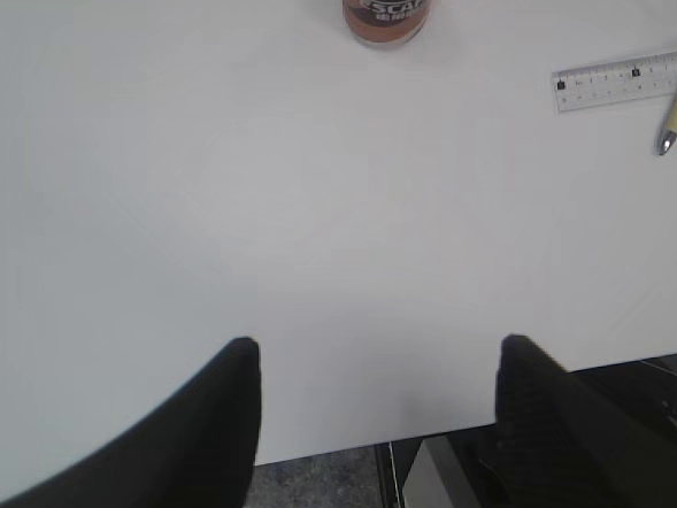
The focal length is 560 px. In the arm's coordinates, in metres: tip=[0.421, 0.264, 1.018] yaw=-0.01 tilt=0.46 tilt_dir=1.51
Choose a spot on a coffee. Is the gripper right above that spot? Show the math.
Coffee: at (390, 6)
Going straight down, the gripper lands at: (364, 309)
Gap right in the image ≈ 0.013 m
Gap up in the image ≈ 0.176 m
Image right, in the arm's axes = (cos(yaw), sin(yaw)) = (cos(-0.01), sin(-0.01)) = (1.000, -0.010)
Image up, in the arm's axes = (-sin(yaw), cos(yaw)) = (0.010, 1.000)
Move = gap right × image right + gap up × image up = 0.013 × (1.000, -0.010) + 0.176 × (0.010, 1.000) = (0.015, 0.176) m
New position = tip + move = (0.421, 0.264) + (0.015, 0.176) = (0.436, 0.440) m
Length of the move = √(0.015² + 0.176²) = 0.177 m
Lined up (within 0.02 m)? 0.177 ≥ 0.02, so no
